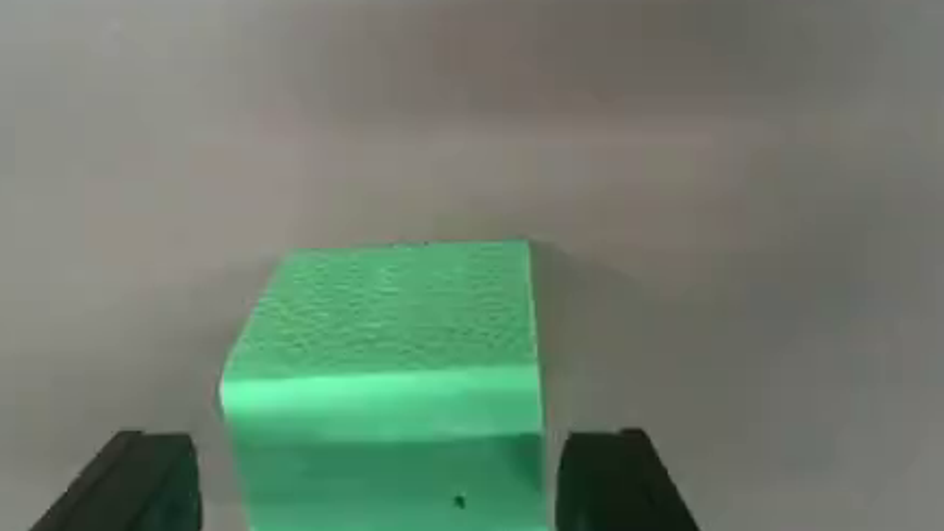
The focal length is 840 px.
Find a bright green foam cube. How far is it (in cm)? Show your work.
Pixel: (396, 429)
Endpoints: (230, 443), (547, 434)
Apparent span = sqrt((547 - 230)^2 + (443 - 434)^2) = 317 px
True span ≈ 6.0 cm
Distance from the camera = focal length * true span / apparent span = 840 * 6.0 / 317 = 15.9 cm
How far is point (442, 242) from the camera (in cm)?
20.4
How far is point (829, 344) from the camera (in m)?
0.21
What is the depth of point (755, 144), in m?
0.19
